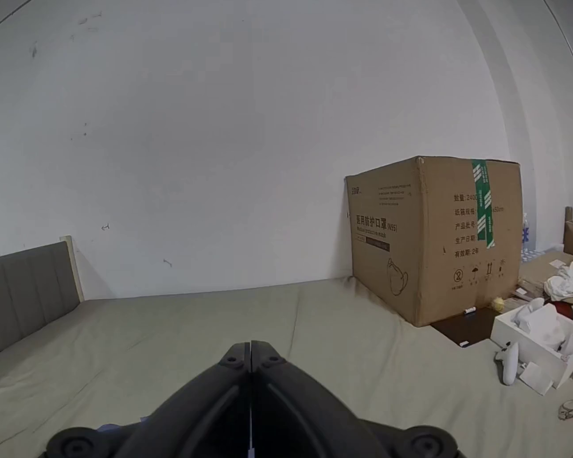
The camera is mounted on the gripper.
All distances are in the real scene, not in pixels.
the spot at pixel (324,357) to the spot at pixel (224,26) straight line: 61.3 inches
the spot at pixel (399,230) camera depth: 30.5 inches
estimated depth of the spot at pixel (152,312): 35.5 inches
closer to camera (the spot at pixel (102,231) vs the spot at pixel (406,394)): the spot at pixel (406,394)
range to the spot at pixel (324,357): 22.6 inches
range to the spot at pixel (345,128): 47.0 inches
the spot at pixel (224,26) depth from viewpoint: 41.6 inches
